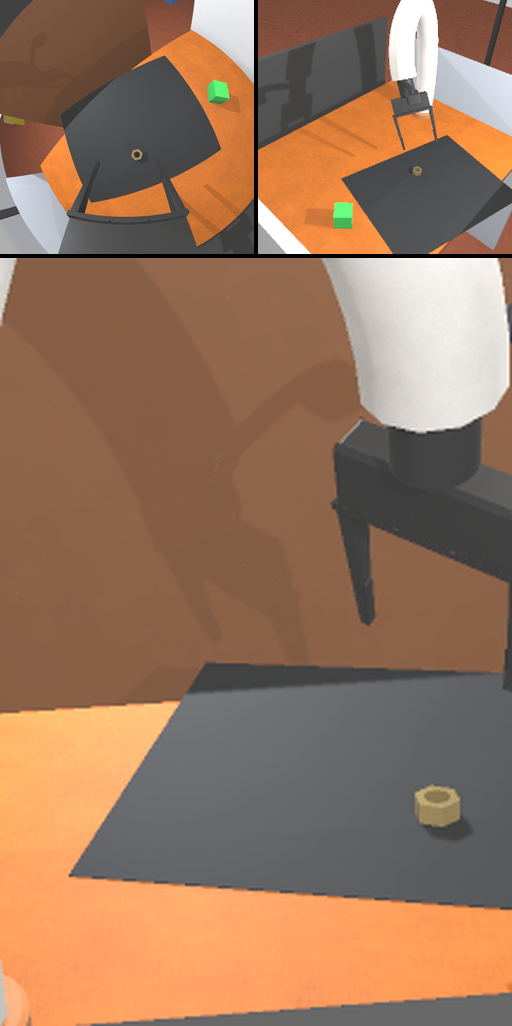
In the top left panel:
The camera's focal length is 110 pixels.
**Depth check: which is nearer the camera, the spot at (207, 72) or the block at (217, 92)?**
That would be the block at (217, 92).

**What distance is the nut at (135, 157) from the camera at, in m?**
Close to 0.274 m.

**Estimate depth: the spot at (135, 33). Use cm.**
Its depth is about 50.7 cm.

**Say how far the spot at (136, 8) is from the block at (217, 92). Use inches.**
The distance is about 22.5 in.

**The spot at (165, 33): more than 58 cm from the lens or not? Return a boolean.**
True

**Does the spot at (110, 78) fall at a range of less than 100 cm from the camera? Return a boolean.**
True

